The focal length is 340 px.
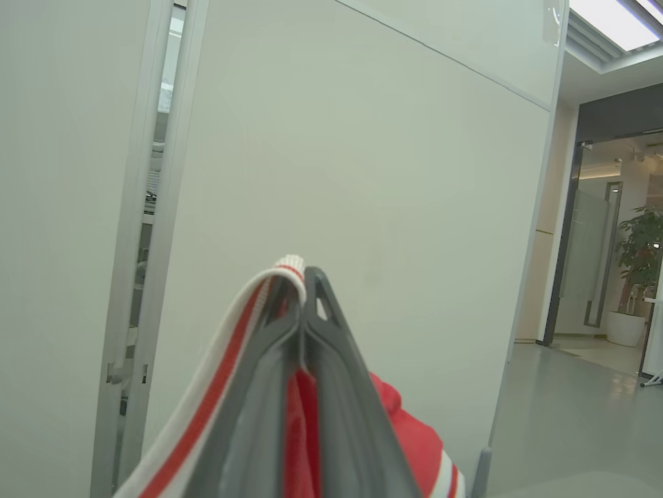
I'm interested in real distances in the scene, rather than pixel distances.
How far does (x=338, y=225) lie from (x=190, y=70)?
1.293 ft

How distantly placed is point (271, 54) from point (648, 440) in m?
2.360

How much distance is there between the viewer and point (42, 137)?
1.491 feet

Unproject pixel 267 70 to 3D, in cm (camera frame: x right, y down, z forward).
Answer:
(-11.7, -32.9, 61.3)

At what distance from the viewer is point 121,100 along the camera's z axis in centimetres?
50.4

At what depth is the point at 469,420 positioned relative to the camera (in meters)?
0.954

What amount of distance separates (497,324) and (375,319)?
408 mm

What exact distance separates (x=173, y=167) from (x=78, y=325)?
304 millimetres

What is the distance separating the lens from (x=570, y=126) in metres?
3.745

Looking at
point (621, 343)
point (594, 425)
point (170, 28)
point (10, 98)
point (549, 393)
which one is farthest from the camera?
point (621, 343)

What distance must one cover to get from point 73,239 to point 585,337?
458.3cm

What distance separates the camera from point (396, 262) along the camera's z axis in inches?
31.01

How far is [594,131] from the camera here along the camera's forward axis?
3.705m

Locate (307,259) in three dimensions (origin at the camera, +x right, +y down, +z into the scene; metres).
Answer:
(-0.048, 0.023, 0.680)

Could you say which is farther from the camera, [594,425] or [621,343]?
[621,343]

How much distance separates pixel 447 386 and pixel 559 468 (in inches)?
36.17

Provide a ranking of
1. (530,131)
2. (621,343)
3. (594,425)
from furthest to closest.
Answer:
(621,343)
(594,425)
(530,131)

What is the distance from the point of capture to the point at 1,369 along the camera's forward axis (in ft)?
1.474

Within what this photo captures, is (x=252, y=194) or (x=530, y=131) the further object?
(x=530, y=131)

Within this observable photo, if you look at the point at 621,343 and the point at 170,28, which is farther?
the point at 621,343

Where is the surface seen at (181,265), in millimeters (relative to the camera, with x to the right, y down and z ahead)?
(-263, 29, 569)

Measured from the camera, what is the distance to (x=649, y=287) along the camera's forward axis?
3530 millimetres

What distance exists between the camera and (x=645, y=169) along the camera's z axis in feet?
12.102
